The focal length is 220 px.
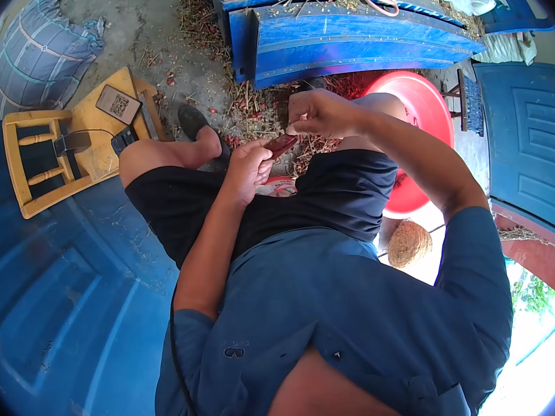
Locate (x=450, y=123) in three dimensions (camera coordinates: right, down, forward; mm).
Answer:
(874, -421, 768)

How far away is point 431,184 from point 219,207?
0.346 meters

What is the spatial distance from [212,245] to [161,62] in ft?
2.728

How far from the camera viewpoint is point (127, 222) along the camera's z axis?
2.146 feet

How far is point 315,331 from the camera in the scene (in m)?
0.208

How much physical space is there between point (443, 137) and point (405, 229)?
0.554 m

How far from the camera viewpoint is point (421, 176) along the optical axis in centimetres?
27.7

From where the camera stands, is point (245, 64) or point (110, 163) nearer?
point (245, 64)

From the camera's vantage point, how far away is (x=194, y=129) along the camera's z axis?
0.744 m

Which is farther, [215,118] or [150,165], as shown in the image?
[215,118]

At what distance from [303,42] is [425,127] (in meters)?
0.948

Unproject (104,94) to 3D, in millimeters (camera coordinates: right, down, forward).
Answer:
(-500, -329, 410)

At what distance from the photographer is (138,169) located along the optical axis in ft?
1.072

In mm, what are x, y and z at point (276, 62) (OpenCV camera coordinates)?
(-2, -322, 404)

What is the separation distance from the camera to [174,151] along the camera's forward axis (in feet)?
1.360

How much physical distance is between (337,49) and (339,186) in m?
0.333

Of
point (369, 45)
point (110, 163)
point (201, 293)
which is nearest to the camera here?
point (201, 293)

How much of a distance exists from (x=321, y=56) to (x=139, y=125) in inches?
20.00

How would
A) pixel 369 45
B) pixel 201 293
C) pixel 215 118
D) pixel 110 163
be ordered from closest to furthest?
pixel 201 293
pixel 369 45
pixel 110 163
pixel 215 118

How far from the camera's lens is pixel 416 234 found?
962mm

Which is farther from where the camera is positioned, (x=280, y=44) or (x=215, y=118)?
(x=215, y=118)

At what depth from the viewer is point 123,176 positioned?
0.328 metres

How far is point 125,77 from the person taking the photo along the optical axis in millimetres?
421
